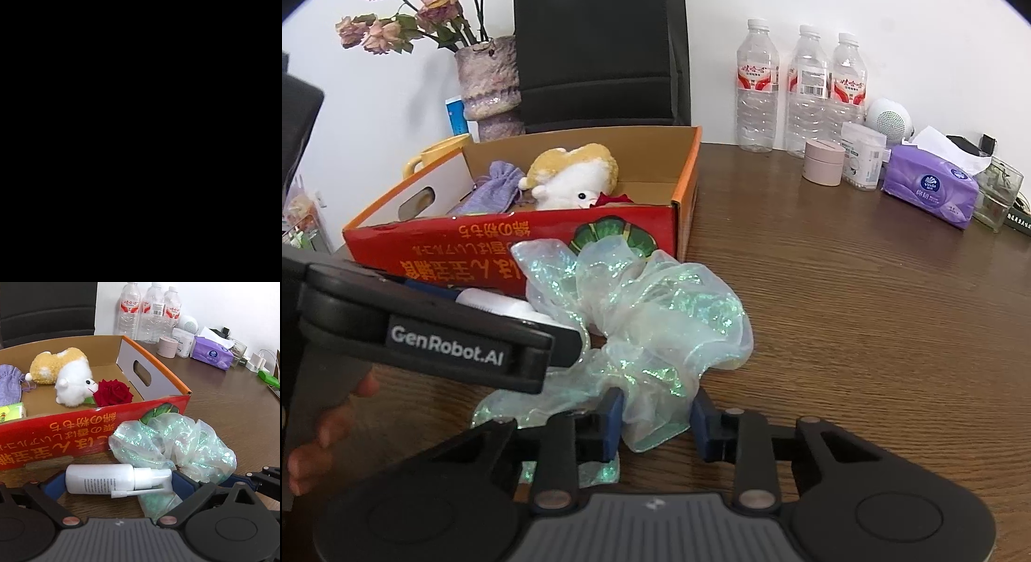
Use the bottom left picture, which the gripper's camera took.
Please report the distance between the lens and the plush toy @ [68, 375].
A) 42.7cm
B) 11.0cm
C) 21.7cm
C
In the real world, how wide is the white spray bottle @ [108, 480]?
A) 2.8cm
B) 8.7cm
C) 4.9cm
A
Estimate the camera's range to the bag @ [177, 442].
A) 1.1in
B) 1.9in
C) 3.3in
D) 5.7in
D
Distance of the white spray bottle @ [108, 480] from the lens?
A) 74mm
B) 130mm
B
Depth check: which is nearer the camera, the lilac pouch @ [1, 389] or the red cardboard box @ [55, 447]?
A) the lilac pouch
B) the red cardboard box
B
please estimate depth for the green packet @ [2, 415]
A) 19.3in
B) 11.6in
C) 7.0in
C
